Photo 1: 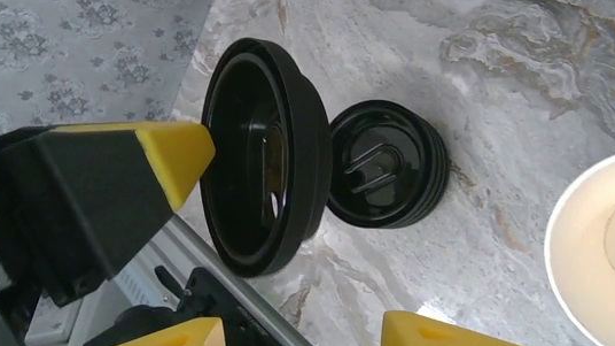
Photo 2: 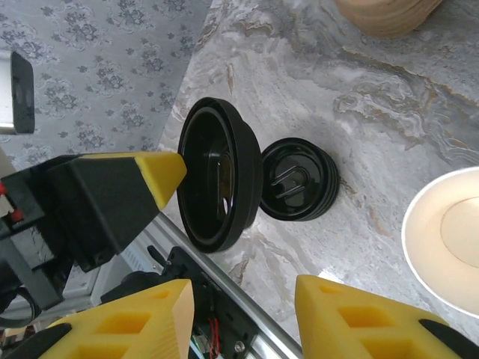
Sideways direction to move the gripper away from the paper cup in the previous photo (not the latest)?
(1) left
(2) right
1
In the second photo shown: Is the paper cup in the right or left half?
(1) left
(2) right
2
